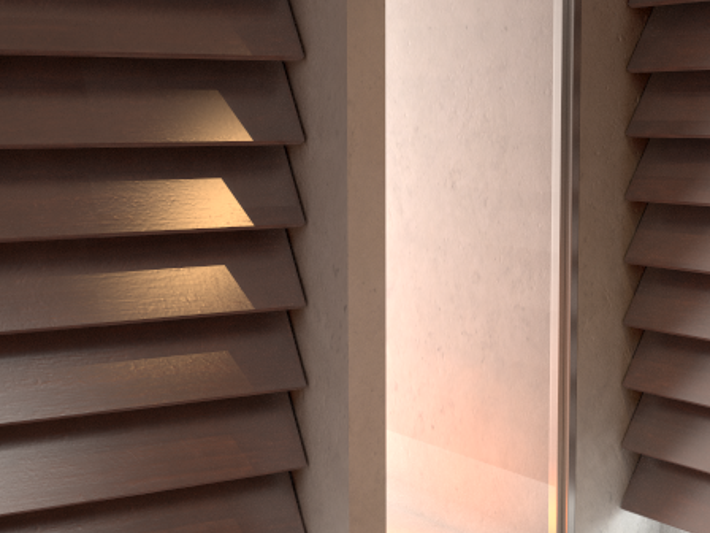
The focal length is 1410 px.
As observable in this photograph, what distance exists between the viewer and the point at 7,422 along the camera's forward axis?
290cm

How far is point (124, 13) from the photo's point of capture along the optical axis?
3005 mm

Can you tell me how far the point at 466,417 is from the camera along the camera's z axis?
13.1 feet

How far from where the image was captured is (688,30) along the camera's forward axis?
158 inches

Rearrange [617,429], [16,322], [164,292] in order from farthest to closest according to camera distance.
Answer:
[617,429] → [164,292] → [16,322]

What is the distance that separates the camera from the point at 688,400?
4011 mm

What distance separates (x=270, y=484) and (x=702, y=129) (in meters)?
1.59

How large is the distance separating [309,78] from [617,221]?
1.36m

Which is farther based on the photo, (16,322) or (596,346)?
(596,346)

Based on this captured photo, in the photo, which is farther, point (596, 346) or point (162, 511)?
point (596, 346)

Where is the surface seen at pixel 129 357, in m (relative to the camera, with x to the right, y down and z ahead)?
(-0.49, 0.20, 3.09)

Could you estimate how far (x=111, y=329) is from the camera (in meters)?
3.10

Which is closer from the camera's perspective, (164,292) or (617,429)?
(164,292)

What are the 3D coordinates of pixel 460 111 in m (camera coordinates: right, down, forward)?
(0.29, -0.43, 3.88)

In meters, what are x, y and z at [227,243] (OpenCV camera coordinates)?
(-0.29, -0.05, 3.22)

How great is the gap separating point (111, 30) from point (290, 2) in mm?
473

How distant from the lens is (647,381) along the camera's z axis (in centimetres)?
417

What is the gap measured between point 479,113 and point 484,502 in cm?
111

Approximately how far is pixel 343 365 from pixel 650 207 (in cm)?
147

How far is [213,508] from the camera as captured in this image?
3240mm

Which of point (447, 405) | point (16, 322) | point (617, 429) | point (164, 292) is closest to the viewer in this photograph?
point (16, 322)

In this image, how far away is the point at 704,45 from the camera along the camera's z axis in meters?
3.92

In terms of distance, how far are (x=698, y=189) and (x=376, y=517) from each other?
56.2 inches
